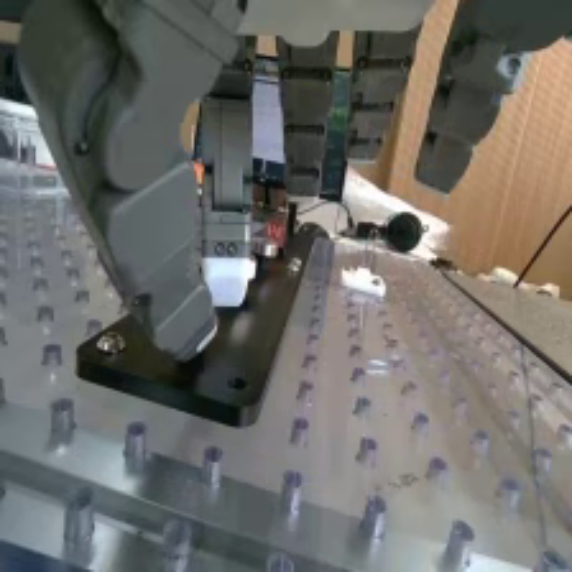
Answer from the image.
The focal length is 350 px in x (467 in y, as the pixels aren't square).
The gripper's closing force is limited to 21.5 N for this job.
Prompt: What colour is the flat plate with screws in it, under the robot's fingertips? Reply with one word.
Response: Black

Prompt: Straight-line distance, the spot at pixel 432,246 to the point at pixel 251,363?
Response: 1.21 metres

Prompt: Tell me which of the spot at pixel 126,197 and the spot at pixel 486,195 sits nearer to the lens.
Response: the spot at pixel 126,197

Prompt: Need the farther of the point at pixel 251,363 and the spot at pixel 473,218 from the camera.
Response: the spot at pixel 473,218

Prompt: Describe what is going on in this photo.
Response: A grey robotic hand reaches down from the top of the view, with its thumb and a finger at a flat black plate. The plate lies on a clear board covered in rows of short pegs. Behind it are some clutter and a light brown panel.

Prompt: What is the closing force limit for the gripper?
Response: The closing force limit is 21.5 N.

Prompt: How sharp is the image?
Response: Somewhat soft and low resolution.

